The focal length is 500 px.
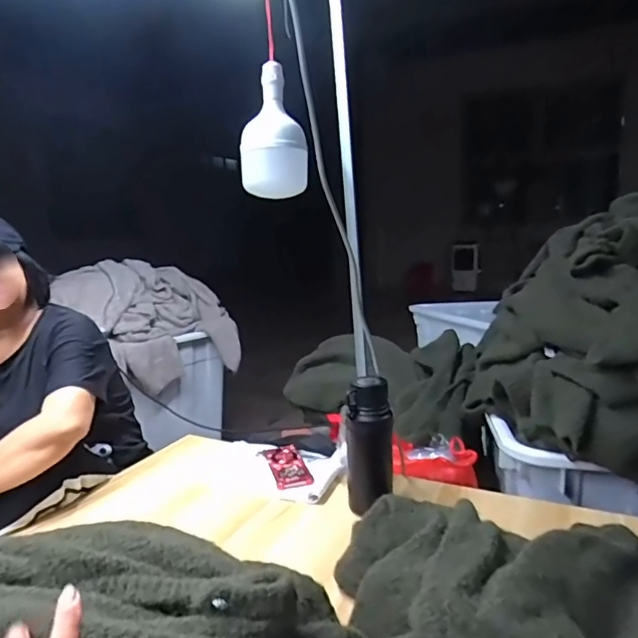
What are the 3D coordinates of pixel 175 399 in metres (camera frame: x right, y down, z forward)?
(-0.594, 0.334, 2.093)

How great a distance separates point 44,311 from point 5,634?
2.785 feet

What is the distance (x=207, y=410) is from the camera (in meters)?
2.181

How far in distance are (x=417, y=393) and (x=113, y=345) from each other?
109.9 centimetres

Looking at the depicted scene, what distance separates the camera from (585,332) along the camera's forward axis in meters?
1.002

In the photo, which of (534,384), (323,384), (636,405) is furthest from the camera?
(323,384)

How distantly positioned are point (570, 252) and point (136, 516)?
1.050m

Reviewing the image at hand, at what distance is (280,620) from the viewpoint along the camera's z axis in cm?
47.8

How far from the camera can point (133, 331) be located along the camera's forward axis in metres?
1.906

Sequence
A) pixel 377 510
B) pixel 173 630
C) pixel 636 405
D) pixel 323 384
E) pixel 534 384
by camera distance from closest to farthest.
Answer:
pixel 173 630 < pixel 377 510 < pixel 636 405 < pixel 534 384 < pixel 323 384

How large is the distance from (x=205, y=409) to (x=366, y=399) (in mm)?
1446

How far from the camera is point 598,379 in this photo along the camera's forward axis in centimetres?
94.7

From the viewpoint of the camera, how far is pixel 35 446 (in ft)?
2.835

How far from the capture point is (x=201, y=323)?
2074 millimetres

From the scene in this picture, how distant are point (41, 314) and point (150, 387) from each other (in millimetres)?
864

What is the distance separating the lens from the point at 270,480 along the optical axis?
3.298 feet

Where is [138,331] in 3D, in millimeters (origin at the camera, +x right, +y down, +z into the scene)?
(-687, 49, 1923)

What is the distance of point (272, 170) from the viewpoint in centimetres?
90.3

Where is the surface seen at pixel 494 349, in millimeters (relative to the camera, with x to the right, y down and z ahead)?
(423, 75, 1218)

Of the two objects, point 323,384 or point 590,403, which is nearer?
point 590,403

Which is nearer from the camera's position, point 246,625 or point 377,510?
point 246,625

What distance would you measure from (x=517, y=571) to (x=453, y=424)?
0.672 m

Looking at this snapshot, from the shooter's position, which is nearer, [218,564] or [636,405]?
[218,564]
